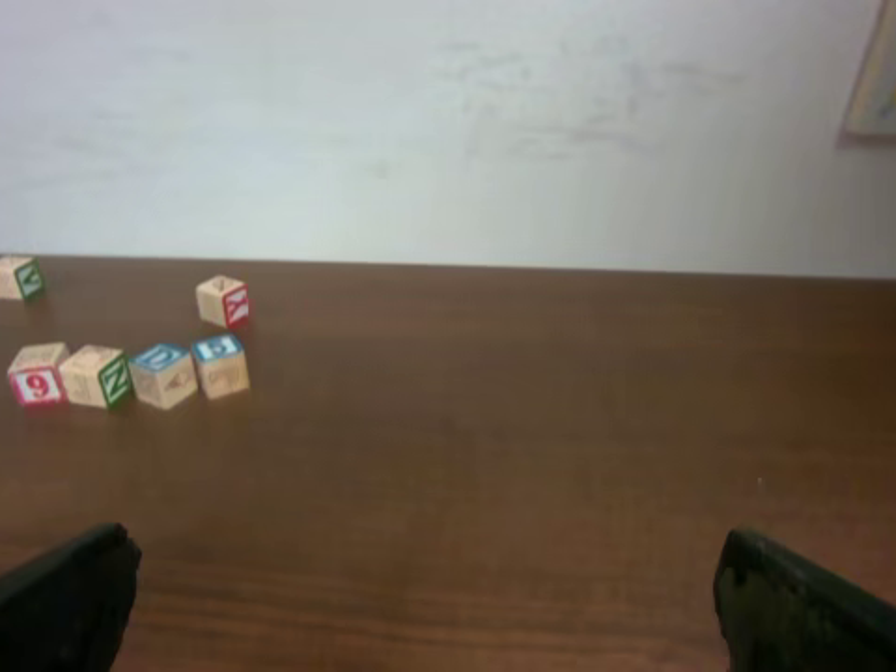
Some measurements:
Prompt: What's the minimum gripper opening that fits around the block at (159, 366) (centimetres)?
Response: 4.0 centimetres

